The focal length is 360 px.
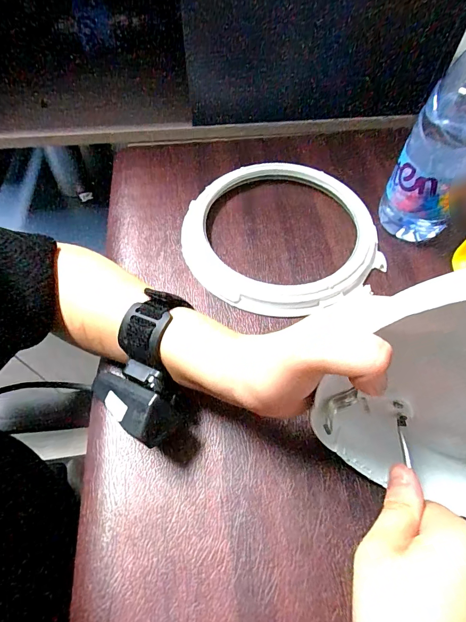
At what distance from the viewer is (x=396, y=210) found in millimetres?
368

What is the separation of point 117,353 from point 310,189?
288 millimetres

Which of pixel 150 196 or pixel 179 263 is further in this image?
pixel 150 196

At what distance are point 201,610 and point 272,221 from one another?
13.55 inches

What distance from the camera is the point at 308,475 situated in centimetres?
27.3

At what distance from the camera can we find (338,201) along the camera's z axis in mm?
411

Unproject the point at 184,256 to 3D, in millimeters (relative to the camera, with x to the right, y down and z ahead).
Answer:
(-50, -56, 376)

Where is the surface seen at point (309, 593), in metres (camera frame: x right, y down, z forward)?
(0.049, 0.182, 0.234)

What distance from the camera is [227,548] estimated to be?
0.247 m

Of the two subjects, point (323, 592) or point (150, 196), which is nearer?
point (323, 592)

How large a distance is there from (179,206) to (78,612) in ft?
1.202

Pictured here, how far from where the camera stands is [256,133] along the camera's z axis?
1.619 feet

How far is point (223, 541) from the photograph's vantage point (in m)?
0.250

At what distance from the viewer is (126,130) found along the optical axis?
1.554 feet

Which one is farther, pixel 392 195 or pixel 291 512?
pixel 392 195

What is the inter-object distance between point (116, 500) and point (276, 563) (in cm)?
12.0

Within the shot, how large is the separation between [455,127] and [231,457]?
32.4cm

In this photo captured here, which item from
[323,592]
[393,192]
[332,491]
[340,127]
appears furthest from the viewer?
[340,127]

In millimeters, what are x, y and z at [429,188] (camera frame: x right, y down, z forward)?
(179, -112, 333)

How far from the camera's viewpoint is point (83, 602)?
0.758 ft

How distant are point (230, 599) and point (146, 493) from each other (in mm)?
86

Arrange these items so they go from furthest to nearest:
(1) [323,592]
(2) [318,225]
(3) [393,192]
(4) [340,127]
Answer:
(4) [340,127] → (2) [318,225] → (3) [393,192] → (1) [323,592]

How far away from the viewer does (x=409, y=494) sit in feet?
0.643
